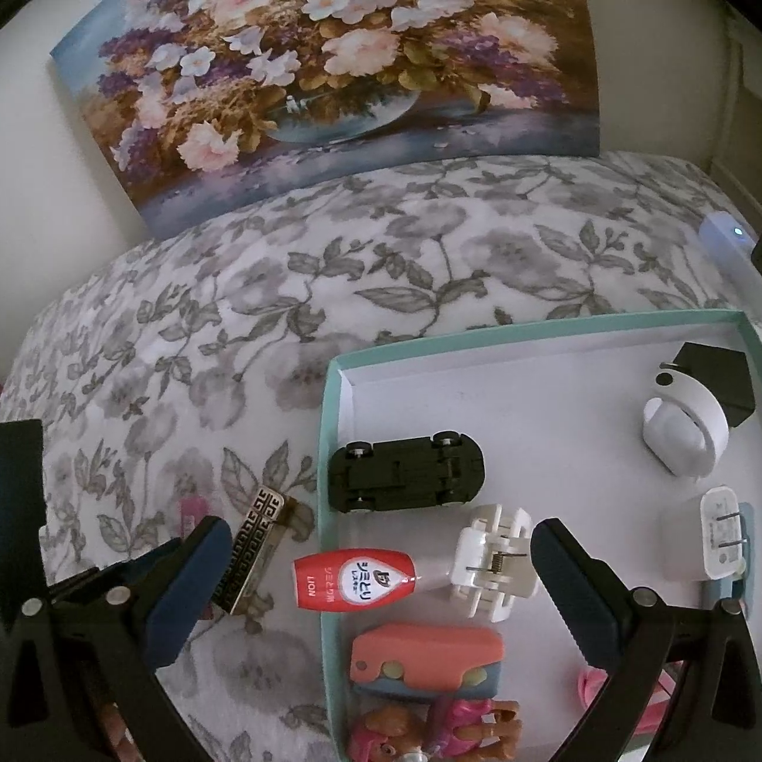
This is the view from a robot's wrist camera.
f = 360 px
1. Someone directly in front of the camera, looking back at it, wants to face the tray at <552, 398>. Should they turn right or left?
left
2. To centre the tray at <552, 398>, which direction would be productive to pan, right or left?
right
